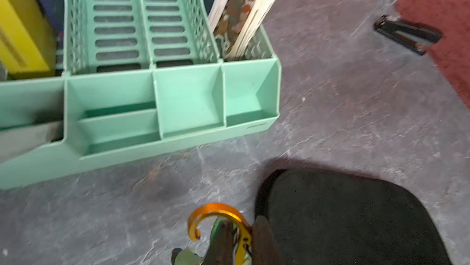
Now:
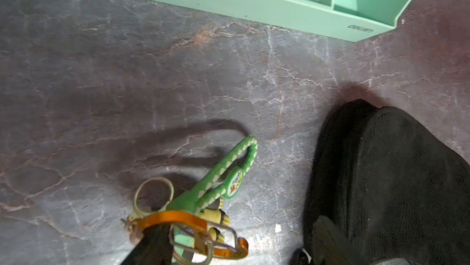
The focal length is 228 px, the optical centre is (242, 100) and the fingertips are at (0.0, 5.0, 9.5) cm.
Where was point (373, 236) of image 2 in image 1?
out of view
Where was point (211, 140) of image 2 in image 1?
[170, 240]
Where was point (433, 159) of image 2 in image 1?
[352, 192]
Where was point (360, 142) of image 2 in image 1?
[269, 204]
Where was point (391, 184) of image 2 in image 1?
[322, 226]
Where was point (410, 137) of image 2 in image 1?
[319, 183]
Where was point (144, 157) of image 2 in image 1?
out of view
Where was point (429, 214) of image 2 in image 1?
[374, 239]
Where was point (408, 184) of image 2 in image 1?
[341, 221]
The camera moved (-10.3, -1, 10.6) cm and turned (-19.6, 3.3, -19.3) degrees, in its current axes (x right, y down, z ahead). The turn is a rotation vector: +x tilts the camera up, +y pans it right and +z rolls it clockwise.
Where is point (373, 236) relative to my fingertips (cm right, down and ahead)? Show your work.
Match in image 1: out of view, so can't triangulate
Depth ≈ 19.3 cm
Right of the camera ≈ 11.2 cm
Down from the camera ≈ 10.8 cm
Offset = (right, down, depth) − fingertips = (11.2, 10.8, 19.3) − (0.0, 5.0, 9.5) = (11.2, 5.8, 9.8) cm
Would the fingertips close on that exact spot? no
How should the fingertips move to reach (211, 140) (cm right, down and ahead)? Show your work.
Match in image 1: (170, 240)
Lens distortion: small
With the camera's turn undone = (170, 240) rotated by (19.6, -3.3, 19.3) degrees = (138, 122)
Parallax in x = 138 − 211 = -73 px
Pixels from centre = 138 − 242 = -104 px
Depth = (focal length × move right − pixels from centre × move ahead) / parallax = (228 × (-10.3) − (-104) × 10.6) / (-73) = (-2348.4 − (-1102.4)) / (-73) = -1246 / (-73) = 17.1 cm
Right of the camera = (x − centre x) × depth / focal length = (211 − 242) × 17.1 / 228 = -2.3 cm
Down from the camera = (y − centre y) × depth / focal length = (140 − 100) × 17.1 / 228 = 3.0 cm
Offset = (right, down, depth) − fingertips = (-2.3, 3.0, 17.1) − (0.0, 5.0, 9.5) = (-2.3, -2.0, 7.6) cm
Would the fingertips close on that exact spot? no
